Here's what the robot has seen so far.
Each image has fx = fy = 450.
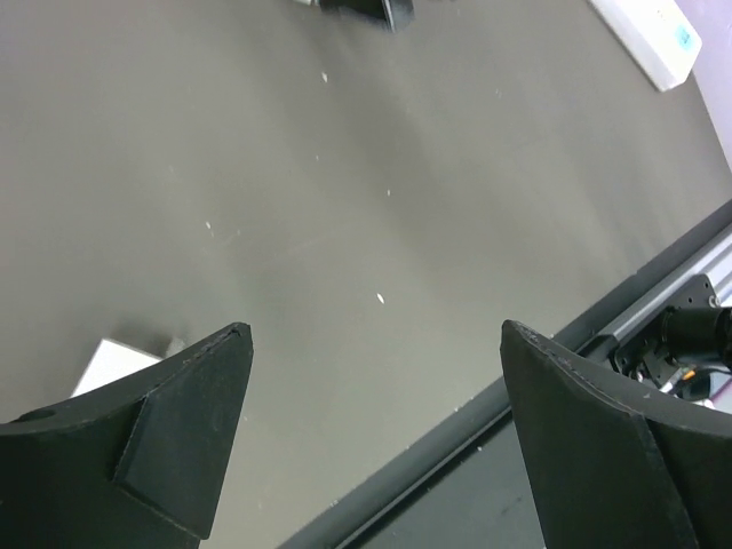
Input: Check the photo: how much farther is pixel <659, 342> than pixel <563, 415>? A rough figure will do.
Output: Around 39 centimetres deeper.
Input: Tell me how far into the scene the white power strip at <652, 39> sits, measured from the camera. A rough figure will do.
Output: Looks like 52 centimetres.
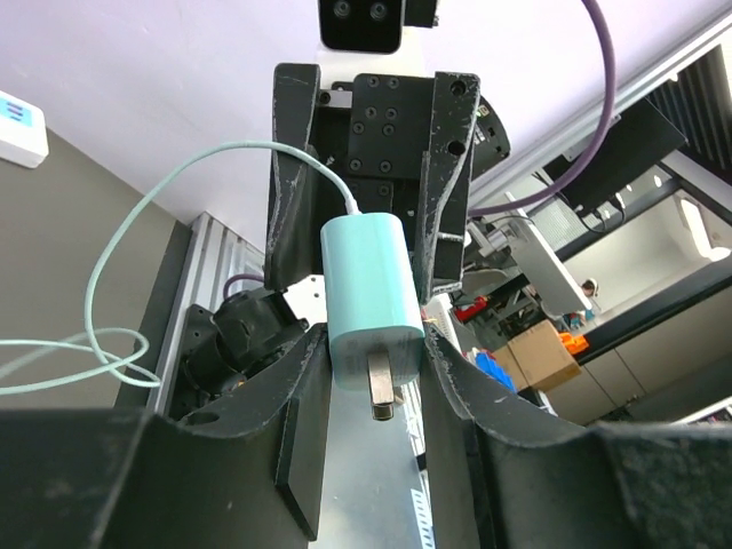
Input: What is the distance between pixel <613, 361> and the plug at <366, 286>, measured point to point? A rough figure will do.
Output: The distance is about 432 centimetres.
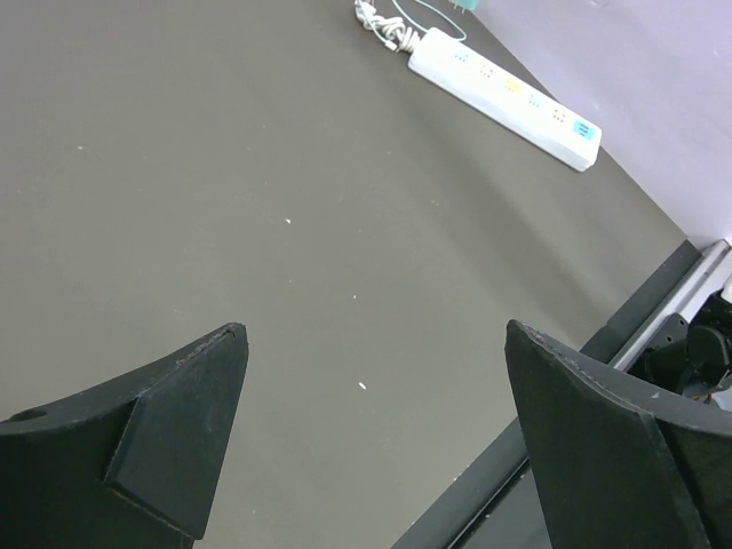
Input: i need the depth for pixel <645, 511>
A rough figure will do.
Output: 7 centimetres from the camera.
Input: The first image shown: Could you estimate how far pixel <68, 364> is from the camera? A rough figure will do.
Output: It's 27 centimetres away.
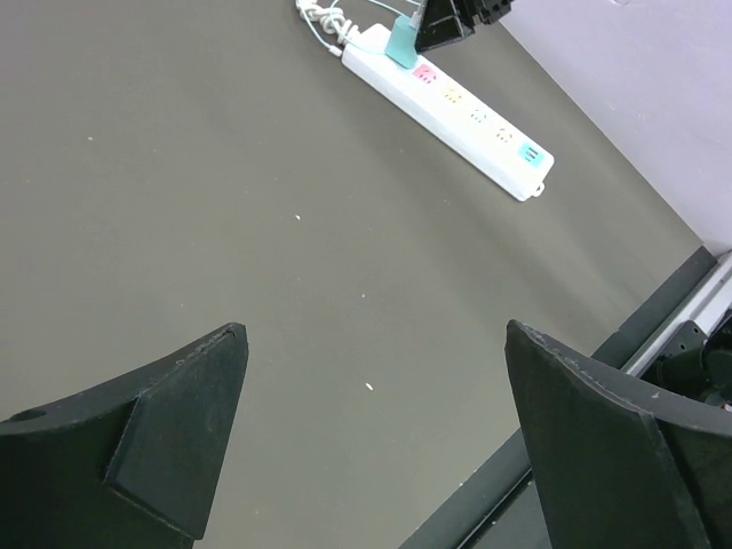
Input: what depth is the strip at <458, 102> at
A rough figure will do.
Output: It's 57 centimetres away.
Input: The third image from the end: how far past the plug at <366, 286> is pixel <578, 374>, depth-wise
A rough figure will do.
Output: Just about 367 centimetres.
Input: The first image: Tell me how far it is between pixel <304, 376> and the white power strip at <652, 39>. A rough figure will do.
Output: Straight line: 55 centimetres.
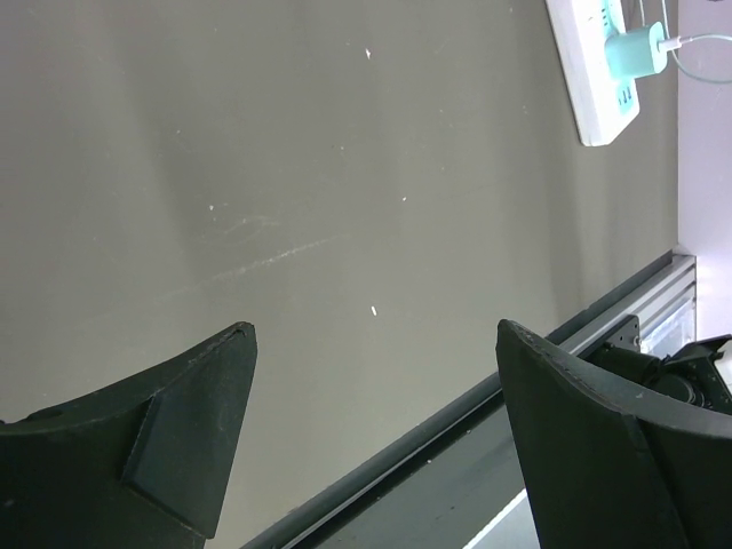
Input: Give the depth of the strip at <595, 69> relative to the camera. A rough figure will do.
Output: Roughly 43 centimetres from the viewpoint.
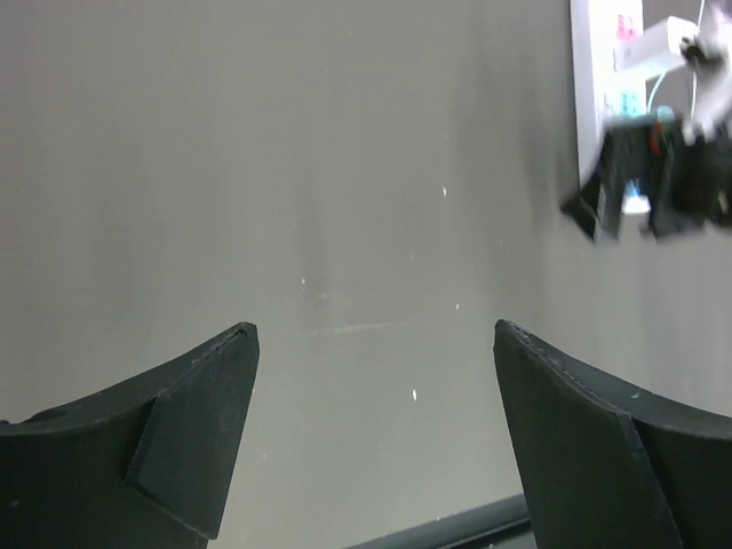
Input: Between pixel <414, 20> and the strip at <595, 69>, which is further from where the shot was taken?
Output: the strip at <595, 69>
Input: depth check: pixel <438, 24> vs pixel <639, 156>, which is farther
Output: I'd go with pixel <438, 24>.
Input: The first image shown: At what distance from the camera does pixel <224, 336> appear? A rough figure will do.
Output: Its depth is about 13 centimetres.
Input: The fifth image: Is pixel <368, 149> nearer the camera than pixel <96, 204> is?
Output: No
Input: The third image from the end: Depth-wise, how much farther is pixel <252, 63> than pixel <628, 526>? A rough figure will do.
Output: Pixel <252, 63> is 46 centimetres farther back.
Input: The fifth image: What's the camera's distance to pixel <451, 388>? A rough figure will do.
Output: I'd say 41 centimetres.
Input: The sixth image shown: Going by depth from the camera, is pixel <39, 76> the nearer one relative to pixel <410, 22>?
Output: Yes
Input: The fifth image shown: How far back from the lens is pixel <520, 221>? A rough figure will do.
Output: Somewhere near 44 centimetres.
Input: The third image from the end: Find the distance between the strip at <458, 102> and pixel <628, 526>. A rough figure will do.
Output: They're about 57 centimetres apart.
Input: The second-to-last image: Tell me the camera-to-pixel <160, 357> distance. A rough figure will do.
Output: Around 26 centimetres.
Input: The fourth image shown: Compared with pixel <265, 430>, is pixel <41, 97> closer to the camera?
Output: No
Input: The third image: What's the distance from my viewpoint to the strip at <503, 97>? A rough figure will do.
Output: About 64 centimetres from the camera.
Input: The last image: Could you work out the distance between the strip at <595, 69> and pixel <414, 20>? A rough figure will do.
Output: Around 21 centimetres.
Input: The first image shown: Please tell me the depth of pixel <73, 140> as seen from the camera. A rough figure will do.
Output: Estimated at 29 centimetres.
